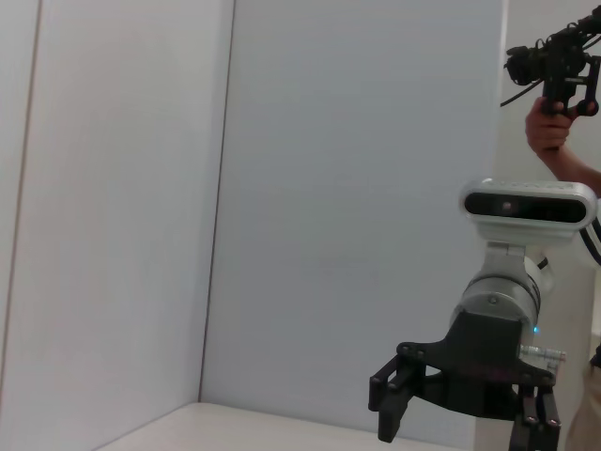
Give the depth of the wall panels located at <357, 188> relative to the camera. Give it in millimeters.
824 millimeters

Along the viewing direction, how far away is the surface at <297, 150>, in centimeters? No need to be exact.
86 centimeters

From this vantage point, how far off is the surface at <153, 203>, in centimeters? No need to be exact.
72 centimeters

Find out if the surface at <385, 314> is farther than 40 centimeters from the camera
Yes

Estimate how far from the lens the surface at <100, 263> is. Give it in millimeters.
634 millimeters

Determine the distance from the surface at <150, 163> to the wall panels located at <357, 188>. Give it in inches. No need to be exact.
12 inches

